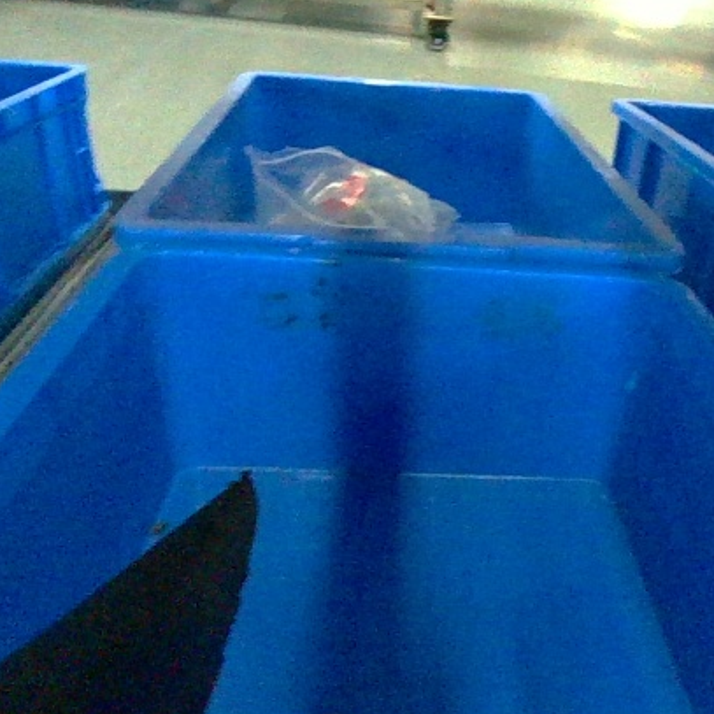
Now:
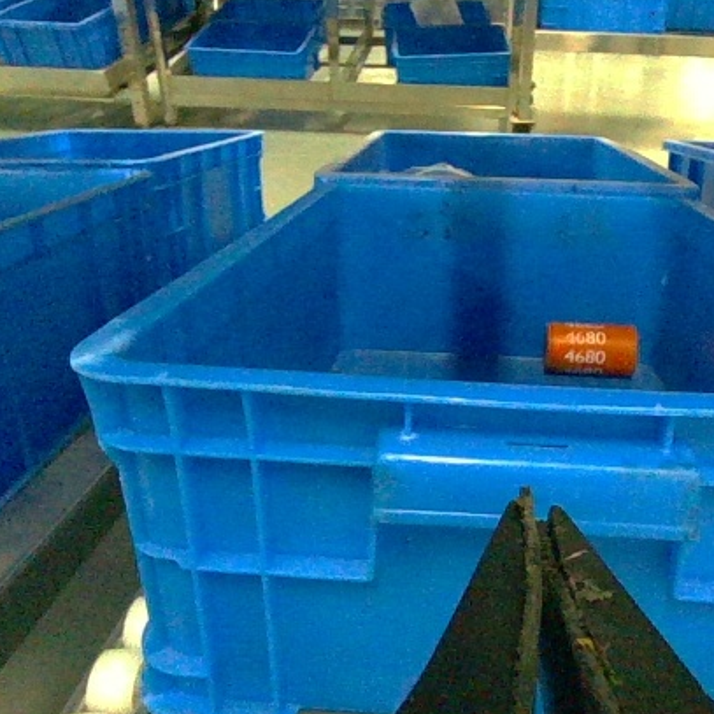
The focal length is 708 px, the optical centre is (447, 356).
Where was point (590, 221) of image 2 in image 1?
[533, 307]
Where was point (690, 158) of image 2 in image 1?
[647, 140]
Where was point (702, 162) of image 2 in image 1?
[663, 150]
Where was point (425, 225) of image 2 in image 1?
[289, 309]
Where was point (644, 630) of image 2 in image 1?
on the gripper
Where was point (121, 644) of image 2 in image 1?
out of view
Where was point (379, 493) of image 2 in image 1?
out of view
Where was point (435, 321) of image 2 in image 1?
[310, 433]
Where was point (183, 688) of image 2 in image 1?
out of view
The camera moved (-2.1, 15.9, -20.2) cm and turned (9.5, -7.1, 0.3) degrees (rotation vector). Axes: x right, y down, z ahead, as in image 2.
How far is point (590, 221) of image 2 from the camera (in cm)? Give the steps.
Match in image 1: (533, 307)
Lens distortion: small
With the camera's turn undone = (533, 307) rotated by (-9.5, 7.1, -0.3) degrees = (624, 424)
Parallax in y = 424 - 221 = 203 px
Pixels from centre = 424 - 356 = 68 px
Depth = (focal length · move down - pixels from centre · move ahead) / parallax = (708 · 15.9 - 68 · (-20.2)) / 203 = (11257.2 - (-1373.6)) / 203 = 12630.8 / 203 = 62.2 cm
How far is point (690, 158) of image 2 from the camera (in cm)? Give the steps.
Match in image 1: (647, 140)
Lens distortion: small
With the camera's turn undone = (647, 140) rotated by (-9.5, 7.1, -0.3) degrees = (736, 256)
Parallax in y = 256 - 158 = 98 px
Pixels from centre = 256 - 356 = -100 px
Depth = (focal length · move down - pixels from centre · move ahead) / parallax = (708 · 15.9 - (-100) · (-20.2)) / 98 = (11257.2 - 2020) / 98 = 9237.2 / 98 = 94.3 cm
